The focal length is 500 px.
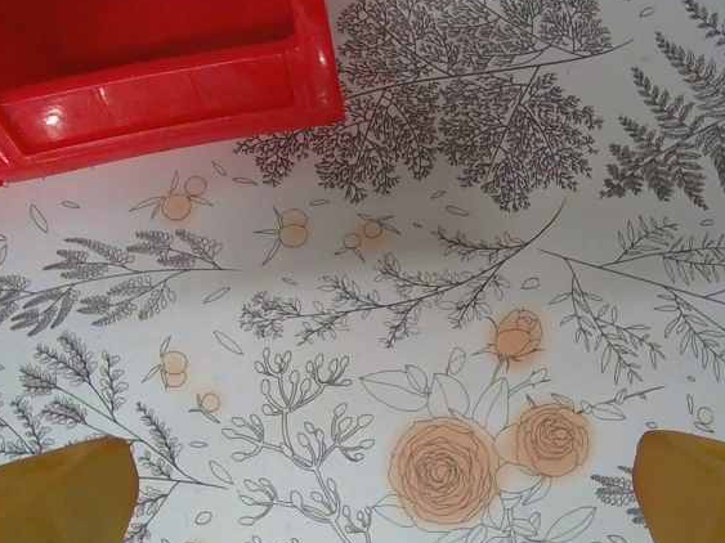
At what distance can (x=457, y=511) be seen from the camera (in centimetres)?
18.0

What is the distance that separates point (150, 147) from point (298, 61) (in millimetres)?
59

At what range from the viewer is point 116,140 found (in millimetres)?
168

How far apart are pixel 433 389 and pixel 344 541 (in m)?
0.063

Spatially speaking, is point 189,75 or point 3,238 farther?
point 3,238

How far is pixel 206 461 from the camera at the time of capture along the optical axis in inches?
7.39

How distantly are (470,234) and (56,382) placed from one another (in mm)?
168

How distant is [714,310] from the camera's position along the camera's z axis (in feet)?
0.597

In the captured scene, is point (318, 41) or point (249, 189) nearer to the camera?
point (318, 41)

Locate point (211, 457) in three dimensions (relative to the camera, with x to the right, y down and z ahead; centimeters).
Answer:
(-5.6, 6.9, 18.8)

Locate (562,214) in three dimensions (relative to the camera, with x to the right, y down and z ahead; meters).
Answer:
(0.077, -0.022, 0.190)

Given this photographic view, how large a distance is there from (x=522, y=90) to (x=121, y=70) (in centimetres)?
14.4

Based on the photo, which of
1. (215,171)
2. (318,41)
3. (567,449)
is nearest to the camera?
(318,41)

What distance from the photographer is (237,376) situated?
0.625ft

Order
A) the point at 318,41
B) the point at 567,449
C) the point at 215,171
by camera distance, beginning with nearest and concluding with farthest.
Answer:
the point at 318,41 → the point at 567,449 → the point at 215,171

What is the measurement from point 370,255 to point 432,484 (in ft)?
0.286

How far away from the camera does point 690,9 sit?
196 mm

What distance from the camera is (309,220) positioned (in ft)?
0.642

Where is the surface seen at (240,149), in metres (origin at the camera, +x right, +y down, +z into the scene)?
(-0.048, -0.048, 0.200)

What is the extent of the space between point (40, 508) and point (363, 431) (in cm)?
12.6

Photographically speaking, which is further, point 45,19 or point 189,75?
point 45,19

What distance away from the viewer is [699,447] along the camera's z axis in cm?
8.0

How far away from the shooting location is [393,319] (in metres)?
0.189
